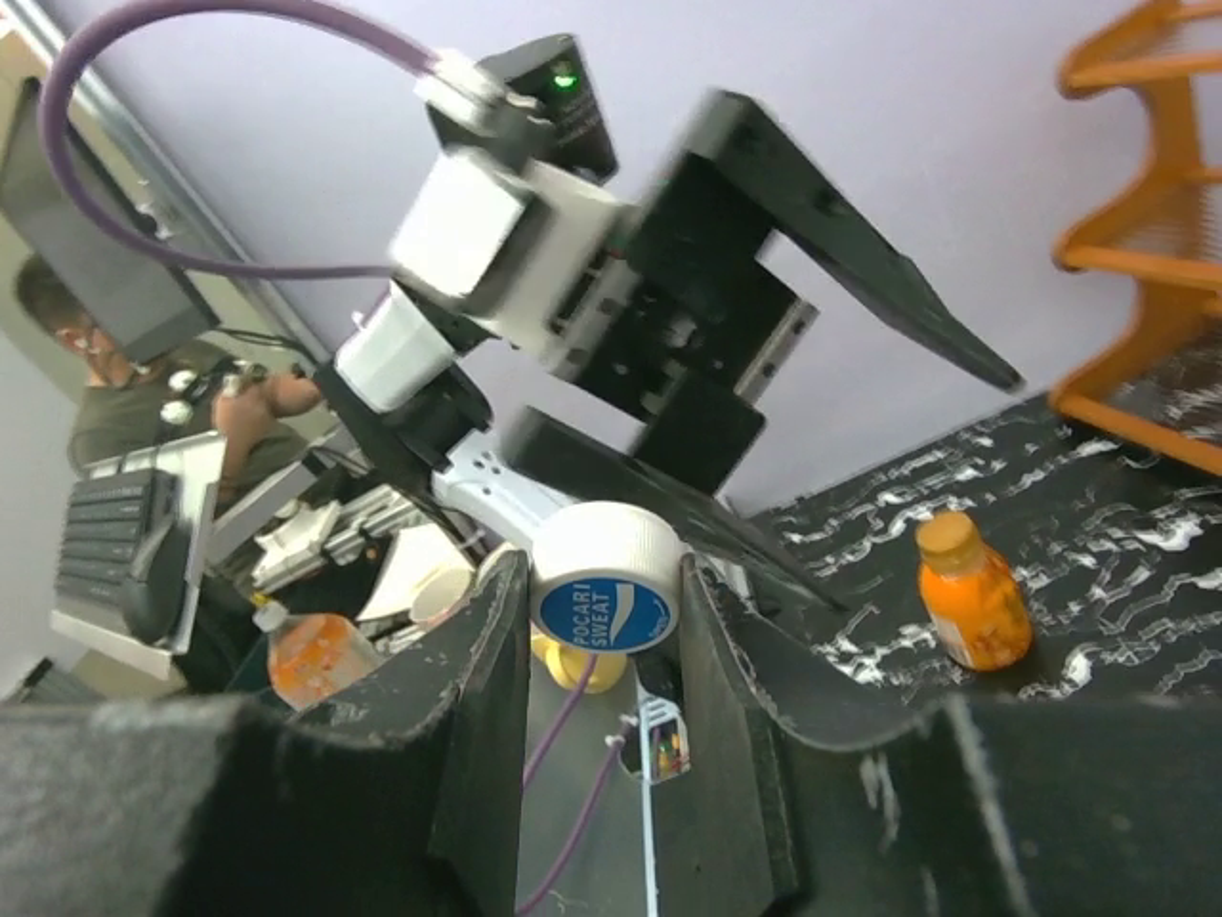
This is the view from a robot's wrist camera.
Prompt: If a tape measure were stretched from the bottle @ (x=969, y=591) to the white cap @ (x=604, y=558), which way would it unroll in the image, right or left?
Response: left

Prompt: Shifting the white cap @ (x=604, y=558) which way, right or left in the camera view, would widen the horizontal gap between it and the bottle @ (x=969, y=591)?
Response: left

